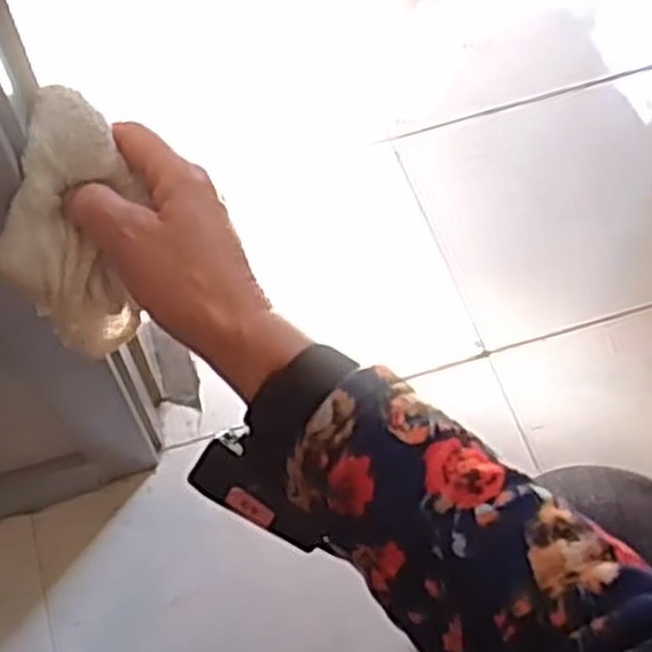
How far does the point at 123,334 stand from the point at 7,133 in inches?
5.24

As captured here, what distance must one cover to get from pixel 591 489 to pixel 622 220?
2.310 feet

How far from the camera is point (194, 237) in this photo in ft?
1.376

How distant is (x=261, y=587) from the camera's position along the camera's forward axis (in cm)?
86.1

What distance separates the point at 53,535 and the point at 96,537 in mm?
48

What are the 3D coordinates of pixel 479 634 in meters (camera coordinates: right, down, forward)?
(0.057, 0.117, 0.365)

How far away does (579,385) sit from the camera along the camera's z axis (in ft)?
3.130

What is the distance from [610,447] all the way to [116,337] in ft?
2.012

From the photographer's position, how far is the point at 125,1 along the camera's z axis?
124.9 centimetres

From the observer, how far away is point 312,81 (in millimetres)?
1257

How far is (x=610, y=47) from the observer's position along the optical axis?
3.690 feet

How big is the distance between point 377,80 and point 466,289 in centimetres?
36.6

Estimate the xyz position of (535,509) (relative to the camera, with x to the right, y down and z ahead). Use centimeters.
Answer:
(8.3, 7.2, 38.1)

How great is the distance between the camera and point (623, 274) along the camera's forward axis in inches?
42.68

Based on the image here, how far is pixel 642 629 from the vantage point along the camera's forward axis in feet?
1.125

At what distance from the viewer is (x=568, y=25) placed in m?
1.151

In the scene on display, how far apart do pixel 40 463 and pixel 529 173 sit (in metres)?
0.642

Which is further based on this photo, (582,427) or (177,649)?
(582,427)

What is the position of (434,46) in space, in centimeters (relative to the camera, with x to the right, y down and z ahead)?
(14.6, -38.1, 121.9)
